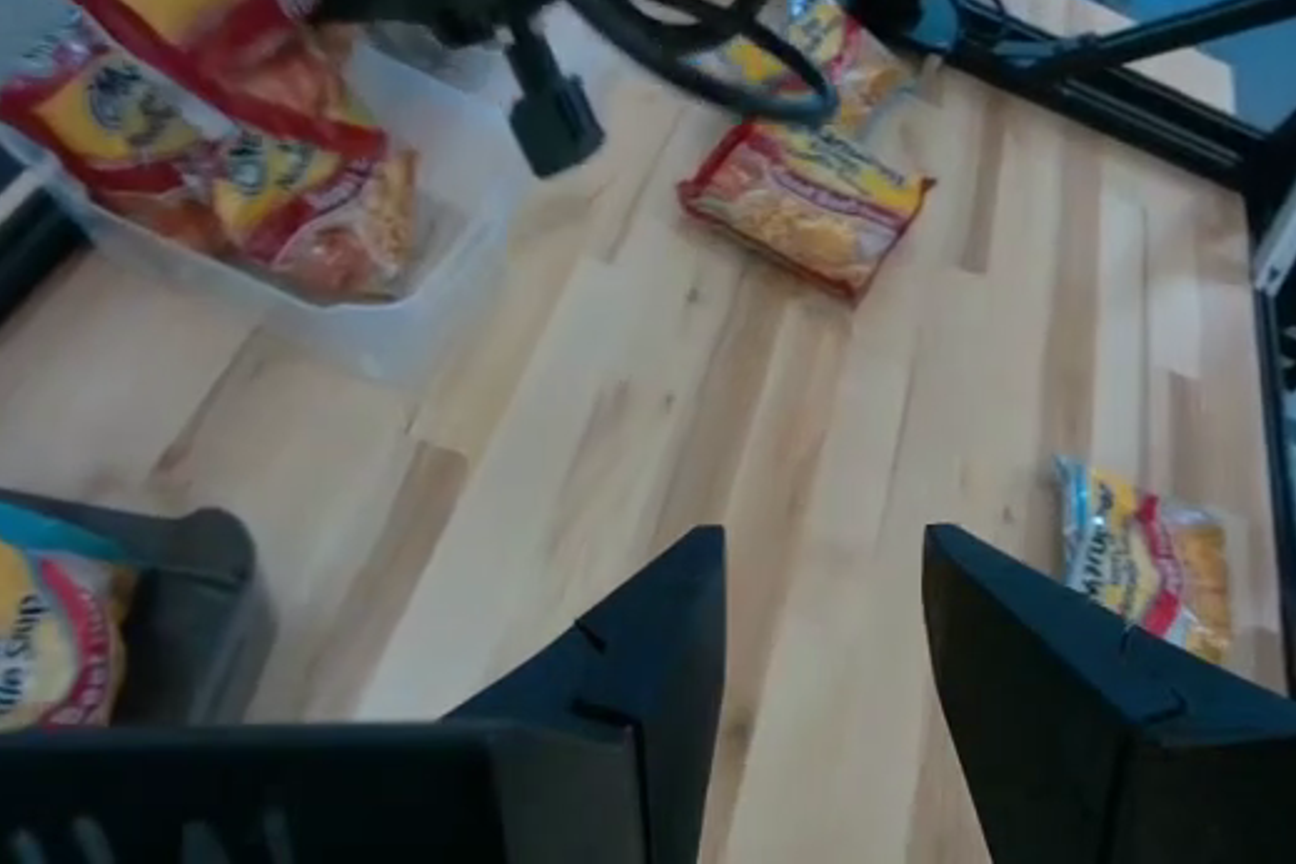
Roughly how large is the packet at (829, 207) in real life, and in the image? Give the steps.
True size ≈ 12.9 cm
Edge pixels: (721, 146), (895, 244)
Size in the image = sqrt((895 - 721)^2 + (244 - 146)^2) = 200 px
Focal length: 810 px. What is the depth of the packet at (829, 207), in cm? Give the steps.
Depth = focal length * true size / size in the image = 810 * 12.9 / 200 = 52.2 cm
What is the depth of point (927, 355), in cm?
53.4
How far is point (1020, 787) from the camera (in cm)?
7.7
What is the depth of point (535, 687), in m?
0.06
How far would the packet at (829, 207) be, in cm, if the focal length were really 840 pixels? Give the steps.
Depth = focal length * true size / size in the image = 840 * 12.9 / 200 = 54.2 cm
